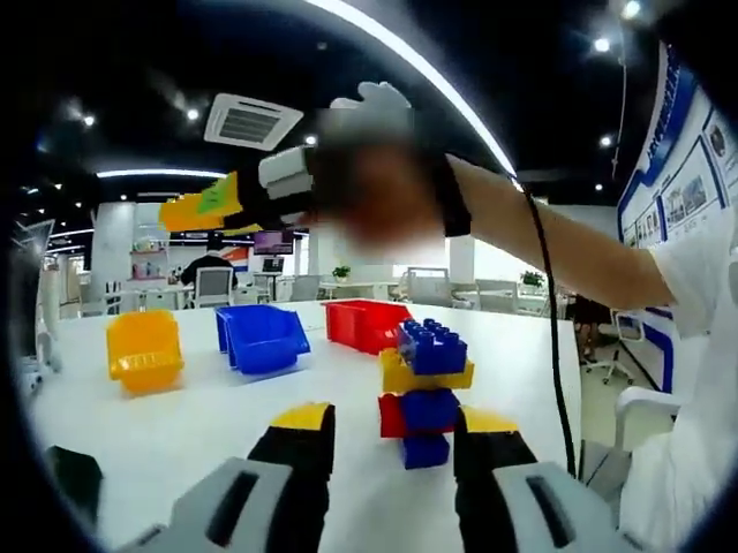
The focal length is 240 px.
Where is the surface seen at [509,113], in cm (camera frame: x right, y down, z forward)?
(139.4, -209.4, 189.4)

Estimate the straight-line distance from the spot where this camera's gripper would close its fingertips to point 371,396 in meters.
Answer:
0.151

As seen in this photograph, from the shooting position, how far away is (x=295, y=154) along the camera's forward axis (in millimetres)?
131

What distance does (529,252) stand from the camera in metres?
0.180

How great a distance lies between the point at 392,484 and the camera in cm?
12.8

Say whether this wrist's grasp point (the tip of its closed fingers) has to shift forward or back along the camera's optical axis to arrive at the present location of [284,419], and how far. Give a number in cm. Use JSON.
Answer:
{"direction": "back", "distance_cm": 3.9}

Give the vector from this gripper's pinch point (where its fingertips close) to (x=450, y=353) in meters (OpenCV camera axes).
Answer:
(0.040, -0.018, 0.014)

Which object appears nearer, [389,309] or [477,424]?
[477,424]

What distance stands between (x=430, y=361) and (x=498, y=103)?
2.923 m

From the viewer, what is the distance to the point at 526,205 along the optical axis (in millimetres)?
163

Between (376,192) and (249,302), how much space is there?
3215 millimetres

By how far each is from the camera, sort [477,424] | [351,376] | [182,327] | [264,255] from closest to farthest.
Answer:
[477,424] → [351,376] → [182,327] → [264,255]

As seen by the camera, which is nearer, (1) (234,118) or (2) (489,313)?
(2) (489,313)

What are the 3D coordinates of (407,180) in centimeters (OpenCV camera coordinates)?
(1.5, -8.5, 16.0)

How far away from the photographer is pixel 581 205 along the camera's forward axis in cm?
324.0

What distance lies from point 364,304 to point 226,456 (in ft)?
1.464

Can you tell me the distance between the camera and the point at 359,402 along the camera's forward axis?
0.810 feet

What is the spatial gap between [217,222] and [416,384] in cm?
20.1

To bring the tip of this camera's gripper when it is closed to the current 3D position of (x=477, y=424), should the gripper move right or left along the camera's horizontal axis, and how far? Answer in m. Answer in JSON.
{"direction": "right", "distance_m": 0.041}

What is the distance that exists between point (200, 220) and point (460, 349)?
0.720 feet

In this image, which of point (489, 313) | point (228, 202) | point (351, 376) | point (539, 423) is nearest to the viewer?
point (228, 202)

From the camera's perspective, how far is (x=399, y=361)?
6.29 inches

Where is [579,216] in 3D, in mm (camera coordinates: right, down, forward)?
(3625, -1539, 3297)

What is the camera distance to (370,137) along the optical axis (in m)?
0.146

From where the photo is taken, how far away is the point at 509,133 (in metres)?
2.277

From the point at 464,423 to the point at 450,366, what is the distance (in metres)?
0.048

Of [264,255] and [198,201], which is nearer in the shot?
[198,201]
